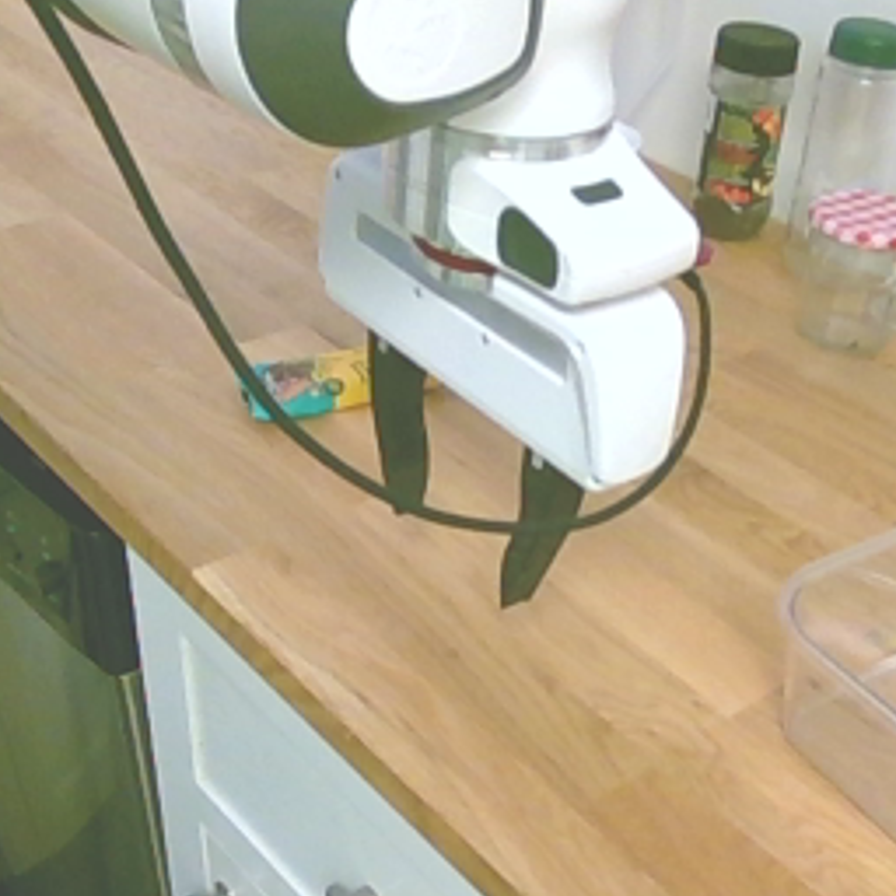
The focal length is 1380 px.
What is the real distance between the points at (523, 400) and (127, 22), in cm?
19.6
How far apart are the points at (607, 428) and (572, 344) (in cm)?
3.4
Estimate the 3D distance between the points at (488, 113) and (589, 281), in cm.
7.0
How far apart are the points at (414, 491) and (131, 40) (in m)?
0.263
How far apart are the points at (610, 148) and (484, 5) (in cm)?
11.2
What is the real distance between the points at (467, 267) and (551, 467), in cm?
8.7
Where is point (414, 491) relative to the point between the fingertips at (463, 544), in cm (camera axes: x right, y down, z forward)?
-2.5, -2.6, 1.6
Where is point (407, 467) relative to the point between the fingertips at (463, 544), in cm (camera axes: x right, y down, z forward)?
-2.7, -3.7, 0.4
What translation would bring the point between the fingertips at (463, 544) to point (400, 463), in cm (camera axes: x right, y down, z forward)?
-3.0, -3.8, -0.1
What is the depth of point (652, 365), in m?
0.519
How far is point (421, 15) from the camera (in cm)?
41.1
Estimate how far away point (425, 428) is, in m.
0.656
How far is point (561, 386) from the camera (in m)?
0.534
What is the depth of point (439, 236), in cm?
52.1
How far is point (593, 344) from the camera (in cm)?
50.2
